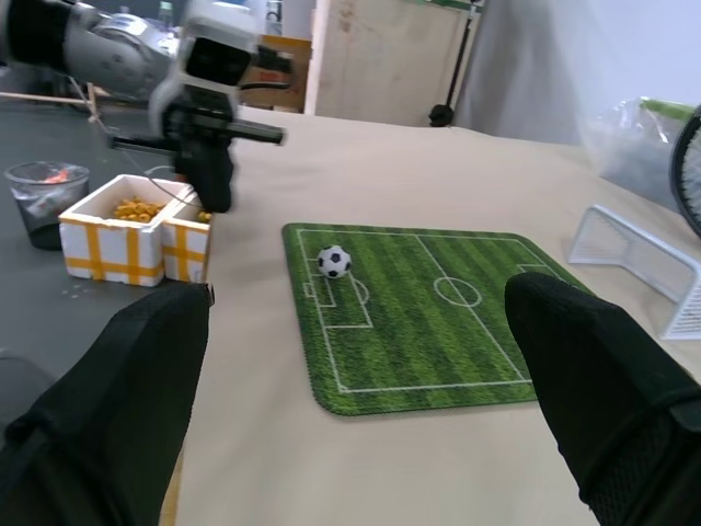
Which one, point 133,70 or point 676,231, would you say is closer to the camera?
point 133,70

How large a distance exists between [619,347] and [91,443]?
0.080 meters

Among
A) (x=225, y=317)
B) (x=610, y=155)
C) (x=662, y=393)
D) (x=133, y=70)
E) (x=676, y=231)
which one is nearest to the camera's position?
(x=662, y=393)

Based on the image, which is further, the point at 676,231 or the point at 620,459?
the point at 676,231

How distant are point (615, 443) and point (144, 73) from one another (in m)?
0.395

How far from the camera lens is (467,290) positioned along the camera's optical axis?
335 mm

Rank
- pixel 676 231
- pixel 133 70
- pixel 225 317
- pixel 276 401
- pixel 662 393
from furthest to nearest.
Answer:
1. pixel 676 231
2. pixel 133 70
3. pixel 225 317
4. pixel 276 401
5. pixel 662 393

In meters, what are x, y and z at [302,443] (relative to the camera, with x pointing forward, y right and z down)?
(0.199, -0.019, 0.084)

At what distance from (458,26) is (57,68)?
42.79 inches

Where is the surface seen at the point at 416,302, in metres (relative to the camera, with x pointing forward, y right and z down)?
(0.310, 0.052, 0.030)

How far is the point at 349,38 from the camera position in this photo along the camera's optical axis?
1.083 meters

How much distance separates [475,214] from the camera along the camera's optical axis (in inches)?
19.13

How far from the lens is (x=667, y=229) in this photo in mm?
549

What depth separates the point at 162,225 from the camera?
1365 mm

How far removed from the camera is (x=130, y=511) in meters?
0.067

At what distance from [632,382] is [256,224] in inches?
13.63

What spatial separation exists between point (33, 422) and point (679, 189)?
73.2cm

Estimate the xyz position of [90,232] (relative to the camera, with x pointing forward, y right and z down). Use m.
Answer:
(1.326, -0.780, -0.085)

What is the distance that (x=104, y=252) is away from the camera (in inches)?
53.50

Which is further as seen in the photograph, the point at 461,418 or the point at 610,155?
the point at 610,155

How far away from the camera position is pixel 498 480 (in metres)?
0.197

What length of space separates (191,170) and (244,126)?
53mm

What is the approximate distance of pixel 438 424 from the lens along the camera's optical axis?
0.220 m
